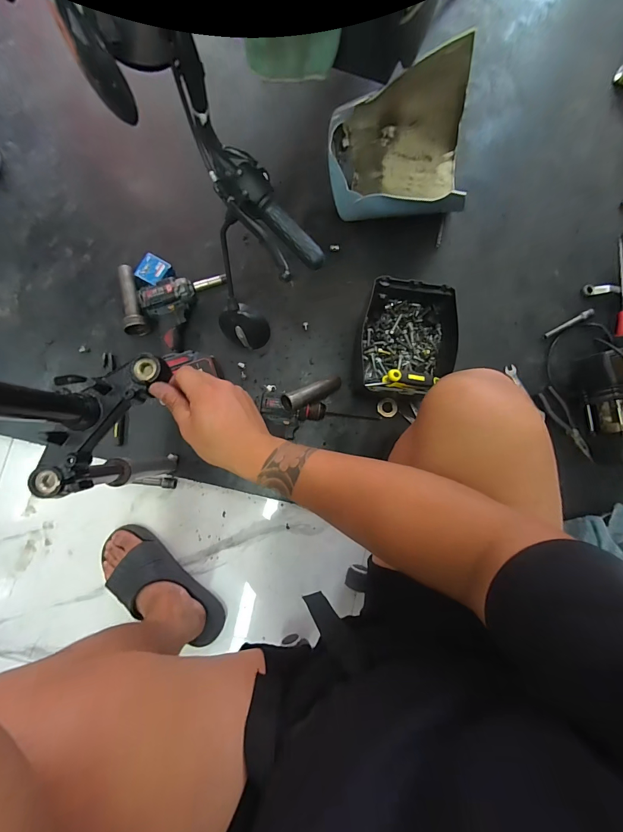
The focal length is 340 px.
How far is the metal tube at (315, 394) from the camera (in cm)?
71.6
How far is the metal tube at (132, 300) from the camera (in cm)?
75.6
